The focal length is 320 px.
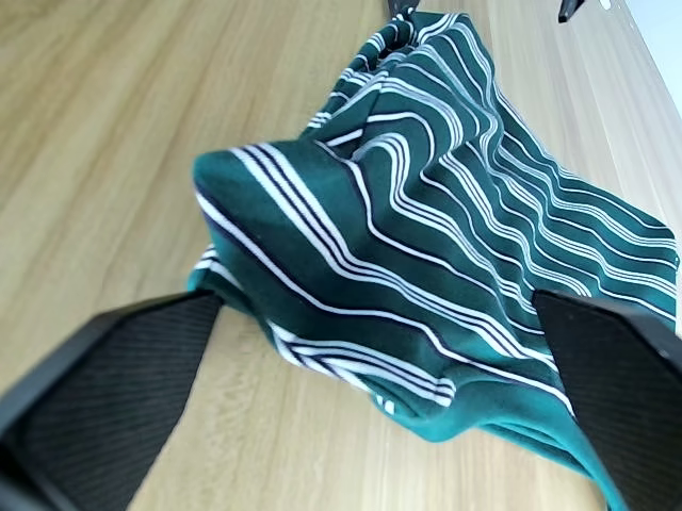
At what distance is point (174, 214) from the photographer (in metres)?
0.120

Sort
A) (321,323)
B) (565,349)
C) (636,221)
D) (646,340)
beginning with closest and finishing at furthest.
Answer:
(646,340)
(565,349)
(321,323)
(636,221)

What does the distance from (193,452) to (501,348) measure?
0.133m

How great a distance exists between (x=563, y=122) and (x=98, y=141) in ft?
1.241

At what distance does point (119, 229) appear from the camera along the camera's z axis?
4.36 inches

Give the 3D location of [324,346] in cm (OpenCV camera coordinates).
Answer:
(-0.7, 2.5, 11.0)

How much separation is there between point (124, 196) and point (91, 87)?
0.045 m

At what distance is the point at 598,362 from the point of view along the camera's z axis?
0.069 meters

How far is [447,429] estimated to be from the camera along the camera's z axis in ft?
0.441

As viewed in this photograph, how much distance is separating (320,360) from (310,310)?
0.057 ft

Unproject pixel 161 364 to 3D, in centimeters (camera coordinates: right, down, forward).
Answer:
(-4.1, 2.0, 7.2)

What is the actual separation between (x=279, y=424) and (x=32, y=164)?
121 mm

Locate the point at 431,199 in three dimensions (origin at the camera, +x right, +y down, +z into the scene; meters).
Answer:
(0.044, -0.038, 0.166)

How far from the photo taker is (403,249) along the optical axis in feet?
0.453

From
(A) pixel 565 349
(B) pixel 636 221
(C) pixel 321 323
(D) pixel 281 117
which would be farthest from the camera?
(B) pixel 636 221

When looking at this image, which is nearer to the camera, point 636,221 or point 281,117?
point 281,117

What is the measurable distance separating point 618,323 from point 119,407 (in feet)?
0.319

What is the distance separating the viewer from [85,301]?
10.1 centimetres

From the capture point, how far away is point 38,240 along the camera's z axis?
101 millimetres

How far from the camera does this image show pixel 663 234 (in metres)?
0.305

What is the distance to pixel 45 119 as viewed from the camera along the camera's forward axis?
0.110 meters

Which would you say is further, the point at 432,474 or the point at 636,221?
the point at 636,221
